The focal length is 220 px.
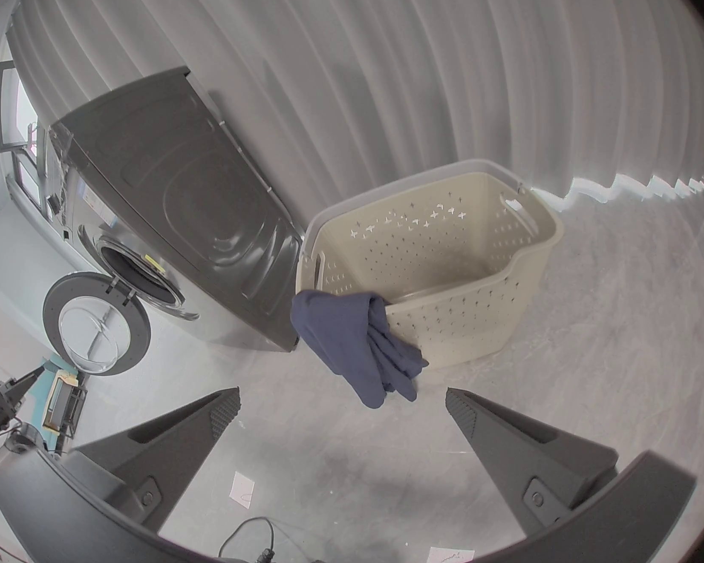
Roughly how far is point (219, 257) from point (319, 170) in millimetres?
483

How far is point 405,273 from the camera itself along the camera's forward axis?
0.580 m

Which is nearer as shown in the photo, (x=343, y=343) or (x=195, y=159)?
(x=343, y=343)

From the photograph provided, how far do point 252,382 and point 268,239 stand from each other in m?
0.487

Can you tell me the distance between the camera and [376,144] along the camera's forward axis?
65.4 centimetres

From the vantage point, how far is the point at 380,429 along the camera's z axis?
45.7 centimetres

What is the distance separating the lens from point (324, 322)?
272 mm

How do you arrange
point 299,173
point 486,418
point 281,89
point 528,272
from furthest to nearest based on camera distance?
1. point 299,173
2. point 281,89
3. point 528,272
4. point 486,418

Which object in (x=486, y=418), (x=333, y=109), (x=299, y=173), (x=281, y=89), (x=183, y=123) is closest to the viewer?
(x=486, y=418)

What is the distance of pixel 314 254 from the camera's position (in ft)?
1.354

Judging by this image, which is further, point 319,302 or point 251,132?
point 251,132

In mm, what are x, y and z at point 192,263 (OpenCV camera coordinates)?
(-338, -38, 401)

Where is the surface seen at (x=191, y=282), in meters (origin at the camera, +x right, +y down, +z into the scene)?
(-0.340, 0.003, 0.401)

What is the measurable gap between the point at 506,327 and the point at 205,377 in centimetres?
104.0

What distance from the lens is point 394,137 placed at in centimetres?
58.8

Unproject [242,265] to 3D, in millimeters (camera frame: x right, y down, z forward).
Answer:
(-280, -42, 527)

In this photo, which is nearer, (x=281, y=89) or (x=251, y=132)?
(x=281, y=89)

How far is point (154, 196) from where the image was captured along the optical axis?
0.320 m

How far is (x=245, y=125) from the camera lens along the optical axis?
590 millimetres

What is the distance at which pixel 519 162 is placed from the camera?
1.856 ft

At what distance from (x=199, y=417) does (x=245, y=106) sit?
85.0 centimetres

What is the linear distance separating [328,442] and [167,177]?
715 mm

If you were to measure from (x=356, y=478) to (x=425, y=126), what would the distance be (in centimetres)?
95.0
